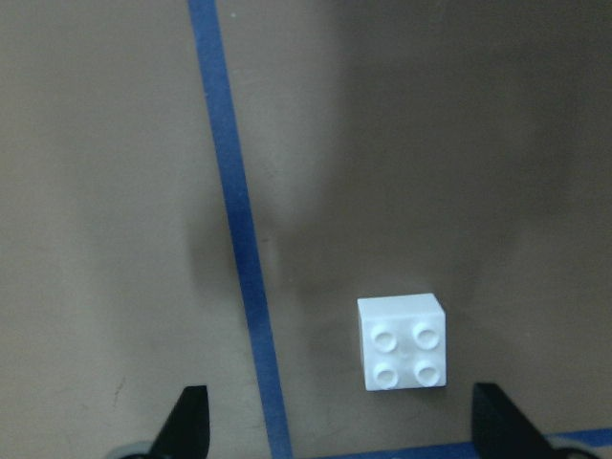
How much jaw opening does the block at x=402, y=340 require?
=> About 3.2 centimetres.
